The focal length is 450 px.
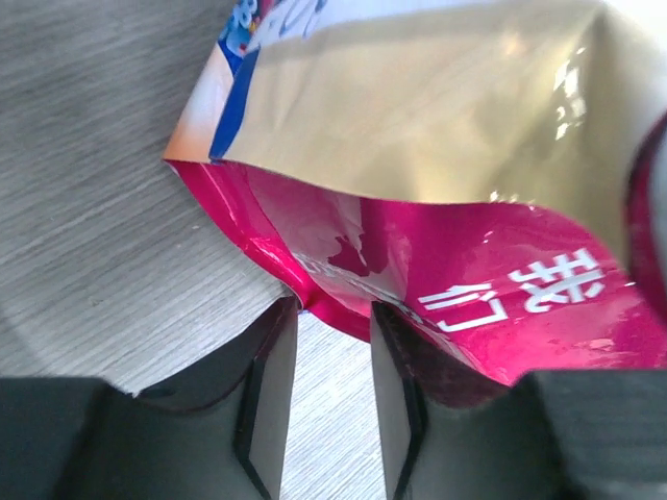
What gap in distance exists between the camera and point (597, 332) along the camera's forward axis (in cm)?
8.6

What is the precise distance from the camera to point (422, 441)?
2.63 inches

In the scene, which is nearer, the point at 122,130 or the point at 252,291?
the point at 122,130

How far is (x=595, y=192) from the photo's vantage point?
0.200 ft

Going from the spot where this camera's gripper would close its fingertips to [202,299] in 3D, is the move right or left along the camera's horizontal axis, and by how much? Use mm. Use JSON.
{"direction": "left", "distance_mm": 54}

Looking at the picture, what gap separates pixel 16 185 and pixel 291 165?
11.0cm

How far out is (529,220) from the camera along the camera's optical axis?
0.07m

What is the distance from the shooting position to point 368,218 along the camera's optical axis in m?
0.09

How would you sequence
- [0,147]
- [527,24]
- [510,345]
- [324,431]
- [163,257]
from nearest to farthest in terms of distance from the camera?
[527,24] → [510,345] → [0,147] → [163,257] → [324,431]

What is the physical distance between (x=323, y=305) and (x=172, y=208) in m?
0.07

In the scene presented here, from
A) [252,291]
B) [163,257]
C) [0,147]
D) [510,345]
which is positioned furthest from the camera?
[252,291]

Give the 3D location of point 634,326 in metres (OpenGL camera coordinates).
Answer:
(0.054, -0.014, -0.079)

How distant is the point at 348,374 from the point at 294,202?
0.15 meters

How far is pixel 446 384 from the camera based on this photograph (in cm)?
7.5

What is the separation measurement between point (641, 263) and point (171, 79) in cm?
15.5

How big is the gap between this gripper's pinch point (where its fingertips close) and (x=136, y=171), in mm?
86

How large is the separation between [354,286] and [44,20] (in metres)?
0.12

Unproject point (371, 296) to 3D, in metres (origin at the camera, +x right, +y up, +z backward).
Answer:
(0.011, -0.013, -0.129)

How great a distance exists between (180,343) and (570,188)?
0.544 ft

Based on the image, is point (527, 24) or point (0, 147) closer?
point (527, 24)

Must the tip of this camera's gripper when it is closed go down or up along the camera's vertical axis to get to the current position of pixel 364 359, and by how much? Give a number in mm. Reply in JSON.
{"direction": "down", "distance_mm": 41}

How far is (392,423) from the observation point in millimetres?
100

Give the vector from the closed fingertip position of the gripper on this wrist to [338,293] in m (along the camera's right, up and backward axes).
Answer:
(0.002, 0.004, 0.000)

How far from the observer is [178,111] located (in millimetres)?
165

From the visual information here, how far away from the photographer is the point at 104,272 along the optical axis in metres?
0.17

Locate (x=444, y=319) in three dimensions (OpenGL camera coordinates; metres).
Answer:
(0.025, -0.016, -0.101)

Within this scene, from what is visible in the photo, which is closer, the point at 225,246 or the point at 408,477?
the point at 408,477
